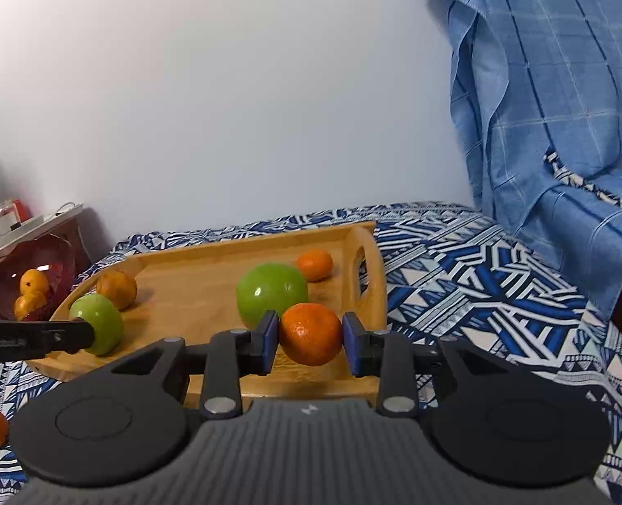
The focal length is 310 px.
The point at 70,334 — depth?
15.0 cm
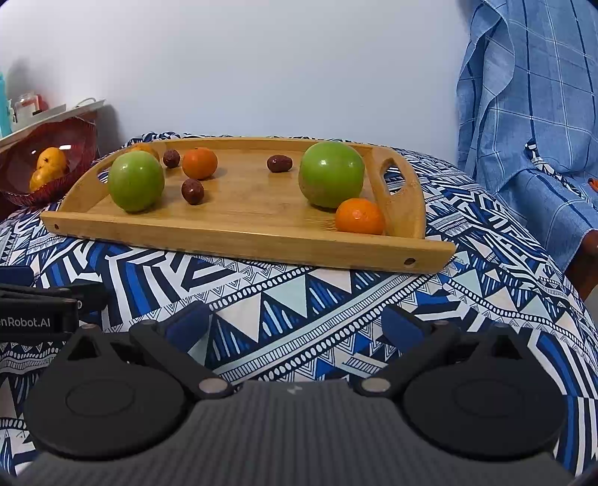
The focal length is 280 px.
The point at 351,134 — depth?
62.3 cm
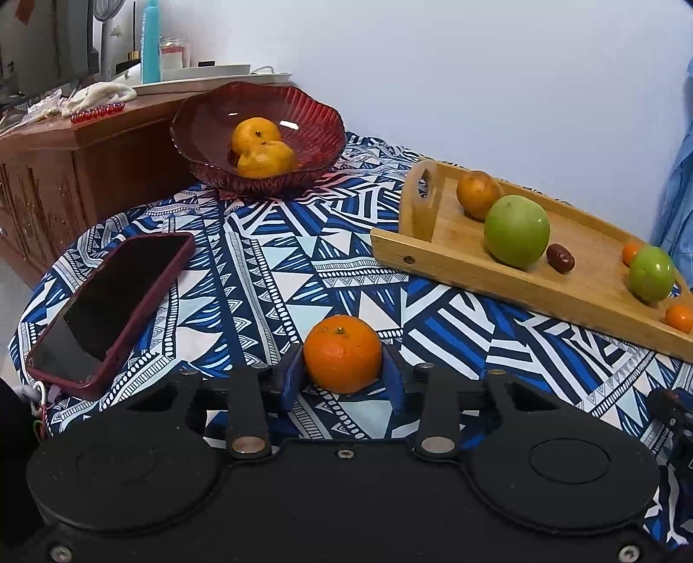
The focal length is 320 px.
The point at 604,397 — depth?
15.3 cm
